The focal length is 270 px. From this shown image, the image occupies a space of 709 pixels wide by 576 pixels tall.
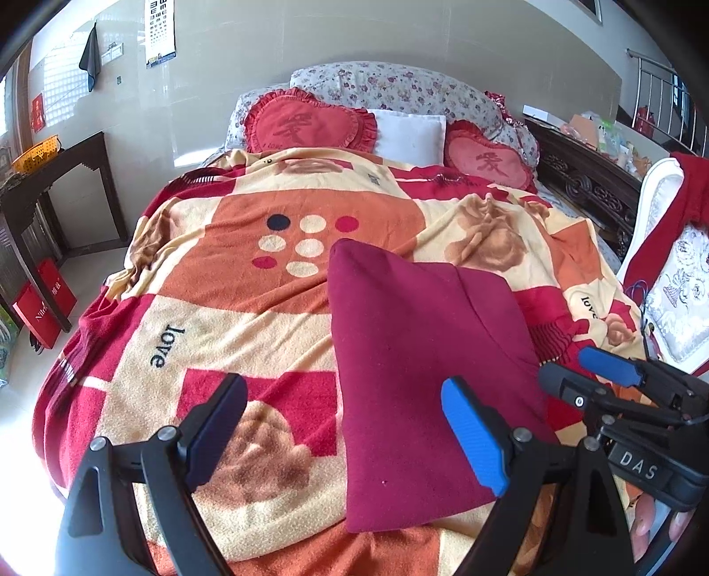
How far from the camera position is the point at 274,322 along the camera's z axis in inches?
11.20

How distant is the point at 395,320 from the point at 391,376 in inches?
2.10

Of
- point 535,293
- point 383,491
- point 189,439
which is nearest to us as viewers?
point 189,439

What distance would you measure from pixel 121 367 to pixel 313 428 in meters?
0.21

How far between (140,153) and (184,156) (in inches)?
12.06

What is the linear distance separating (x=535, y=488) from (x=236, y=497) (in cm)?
19.7

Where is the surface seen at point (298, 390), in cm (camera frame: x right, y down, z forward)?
(-3.9, 7.9, 23.5)

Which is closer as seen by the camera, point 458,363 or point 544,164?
point 458,363

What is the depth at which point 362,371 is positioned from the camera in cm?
19.1

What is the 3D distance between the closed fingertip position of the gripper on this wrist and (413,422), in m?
0.07

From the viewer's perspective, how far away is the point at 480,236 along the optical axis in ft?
1.18

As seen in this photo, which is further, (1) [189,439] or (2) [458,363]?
(2) [458,363]

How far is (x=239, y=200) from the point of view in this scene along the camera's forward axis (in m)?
0.40

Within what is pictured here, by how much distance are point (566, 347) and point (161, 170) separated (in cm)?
177.7

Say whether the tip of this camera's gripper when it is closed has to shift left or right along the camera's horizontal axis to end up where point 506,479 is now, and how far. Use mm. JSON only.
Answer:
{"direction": "right", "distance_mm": 46}

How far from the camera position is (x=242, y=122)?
0.78 meters

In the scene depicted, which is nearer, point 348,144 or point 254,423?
point 254,423

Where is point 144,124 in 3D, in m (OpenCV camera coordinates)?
(-1.069, -0.963, 0.925)

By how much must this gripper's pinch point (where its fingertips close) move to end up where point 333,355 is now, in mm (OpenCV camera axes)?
(-9, 16, 132)

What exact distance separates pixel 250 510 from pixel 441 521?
0.471 ft

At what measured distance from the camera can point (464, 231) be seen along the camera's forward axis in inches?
14.64

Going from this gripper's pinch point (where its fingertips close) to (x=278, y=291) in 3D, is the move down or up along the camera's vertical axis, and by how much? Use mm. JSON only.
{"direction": "up", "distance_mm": 48}

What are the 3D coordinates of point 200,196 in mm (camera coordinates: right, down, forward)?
(-260, -197, 424)

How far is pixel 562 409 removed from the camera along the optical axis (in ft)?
0.66

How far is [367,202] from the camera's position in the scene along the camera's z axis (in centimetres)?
40.3

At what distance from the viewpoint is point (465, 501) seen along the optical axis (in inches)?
5.05

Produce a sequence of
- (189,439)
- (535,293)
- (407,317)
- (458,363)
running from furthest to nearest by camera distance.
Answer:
(535,293)
(407,317)
(458,363)
(189,439)
